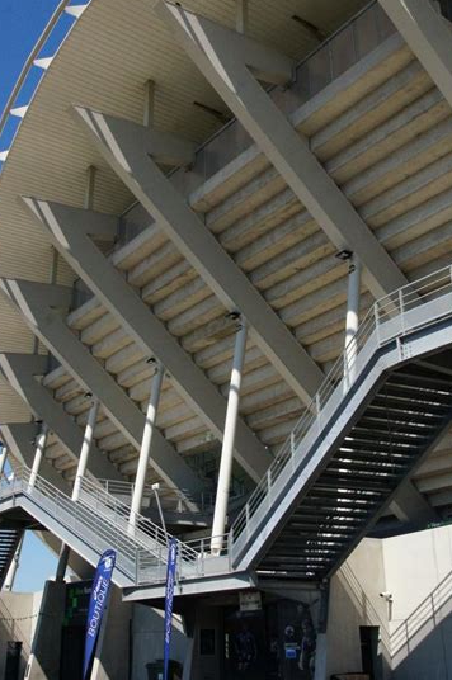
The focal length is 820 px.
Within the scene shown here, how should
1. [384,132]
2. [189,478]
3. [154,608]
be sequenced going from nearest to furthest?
1. [384,132]
2. [154,608]
3. [189,478]

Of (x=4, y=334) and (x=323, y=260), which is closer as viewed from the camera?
(x=323, y=260)

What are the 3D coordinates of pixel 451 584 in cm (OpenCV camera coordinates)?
(559, 606, 2030)

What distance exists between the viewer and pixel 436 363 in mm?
14900

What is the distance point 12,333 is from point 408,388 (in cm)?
2369

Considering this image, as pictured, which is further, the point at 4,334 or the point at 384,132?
the point at 4,334

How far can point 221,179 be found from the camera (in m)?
22.5

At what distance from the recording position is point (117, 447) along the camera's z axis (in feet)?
114

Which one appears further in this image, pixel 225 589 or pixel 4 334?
pixel 4 334

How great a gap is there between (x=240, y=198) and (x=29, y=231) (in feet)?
33.1

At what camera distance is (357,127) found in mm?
19356

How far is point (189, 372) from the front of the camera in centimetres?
2734

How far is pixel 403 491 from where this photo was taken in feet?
79.6

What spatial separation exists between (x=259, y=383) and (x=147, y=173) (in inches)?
303

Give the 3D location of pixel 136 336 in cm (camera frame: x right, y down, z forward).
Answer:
(-293, -10, 2701)

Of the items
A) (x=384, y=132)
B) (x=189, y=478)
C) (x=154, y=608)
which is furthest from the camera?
(x=189, y=478)

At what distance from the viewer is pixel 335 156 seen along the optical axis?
20222mm

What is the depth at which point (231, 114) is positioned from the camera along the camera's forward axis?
24506 mm

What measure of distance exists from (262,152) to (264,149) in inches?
68.7

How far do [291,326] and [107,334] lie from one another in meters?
9.46

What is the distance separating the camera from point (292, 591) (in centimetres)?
1969

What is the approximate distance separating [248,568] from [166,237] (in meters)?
11.3

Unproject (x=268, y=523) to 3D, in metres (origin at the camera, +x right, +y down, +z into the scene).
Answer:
(0.93, 4.02, 18.00)
